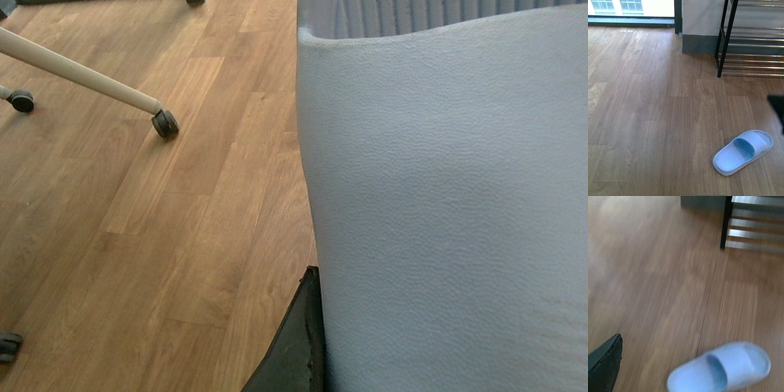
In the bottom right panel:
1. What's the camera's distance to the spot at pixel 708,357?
roughly 17.8 in
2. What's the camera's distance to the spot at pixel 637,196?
roughly 32.4 in
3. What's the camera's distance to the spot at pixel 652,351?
roughly 19.6 in
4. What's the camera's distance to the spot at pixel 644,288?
roughly 23.4 in
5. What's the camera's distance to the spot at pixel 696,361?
roughly 17.9 in
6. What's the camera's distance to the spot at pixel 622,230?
roughly 28.5 in
